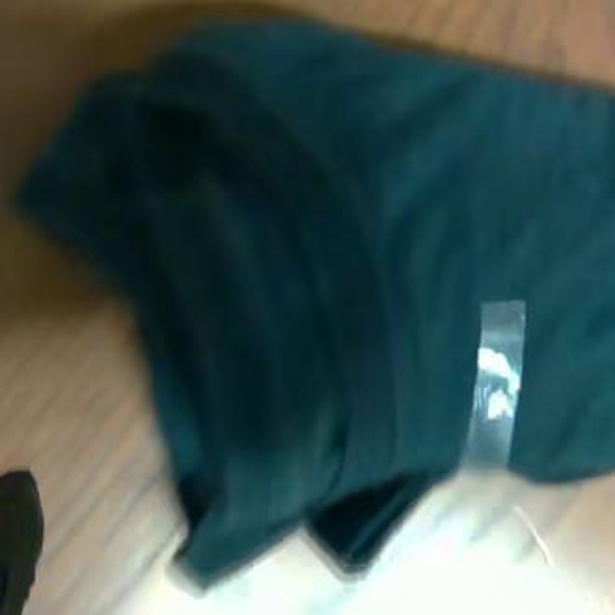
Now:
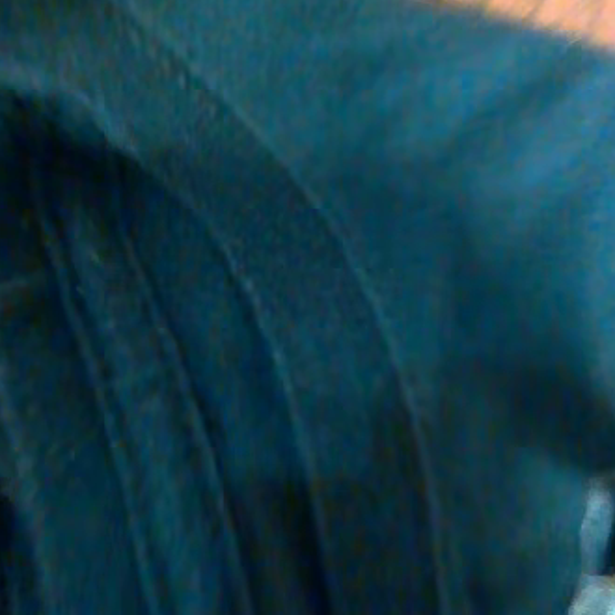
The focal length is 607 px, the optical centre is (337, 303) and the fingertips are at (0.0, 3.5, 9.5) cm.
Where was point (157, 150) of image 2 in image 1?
[244, 142]
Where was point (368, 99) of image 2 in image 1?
[351, 105]
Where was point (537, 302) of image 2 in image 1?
[444, 213]
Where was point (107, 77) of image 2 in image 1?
[225, 103]
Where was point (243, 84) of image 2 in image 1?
[283, 101]
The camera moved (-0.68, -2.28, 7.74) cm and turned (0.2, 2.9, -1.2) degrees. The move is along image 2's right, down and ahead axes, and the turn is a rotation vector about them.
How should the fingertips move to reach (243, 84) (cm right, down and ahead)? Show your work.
In image 1: (283, 101)
Lens distortion: small
With the camera's turn undone = (283, 101) rotated by (-0.2, -2.9, 1.2) degrees = (256, 101)
Parallax in y = 101 - 84 = 17 px
Pixels from centre = 101 - 303 = -202 px
Depth = (focal length * move down - pixels from centre * move ahead) / parallax = (607 * (-2.28) - (-202) * 7.74) / 17 = (-1383.96 - (-1563.48)) / 17 = 179.52 / 17 = 10.6 cm
Right of the camera = (x - centre x) * depth / focal length = (243 - 337) * 10.6 / 607 = -1.6 cm
Down from the camera = (y - centre y) * depth / focal length = (84 - 303) * 10.6 / 607 = -3.8 cm
From the fingertips = (right, down, depth) - fingertips = (-1.6, -3.8, 10.6) - (0.0, 3.5, 9.5) = (-1.6, -7.3, 1.1) cm
Would the fingertips close on that exact spot? no
